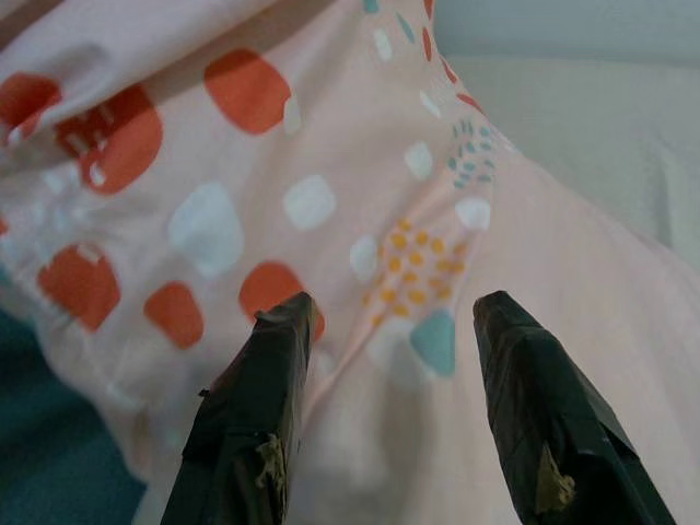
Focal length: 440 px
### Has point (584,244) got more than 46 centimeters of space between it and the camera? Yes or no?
No

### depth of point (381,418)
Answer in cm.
Around 16.3 centimeters

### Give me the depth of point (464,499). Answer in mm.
Around 159 millimeters

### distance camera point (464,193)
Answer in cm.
Around 21.7 centimeters

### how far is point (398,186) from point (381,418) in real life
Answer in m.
Around 0.095 meters

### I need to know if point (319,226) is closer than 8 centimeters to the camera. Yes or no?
No

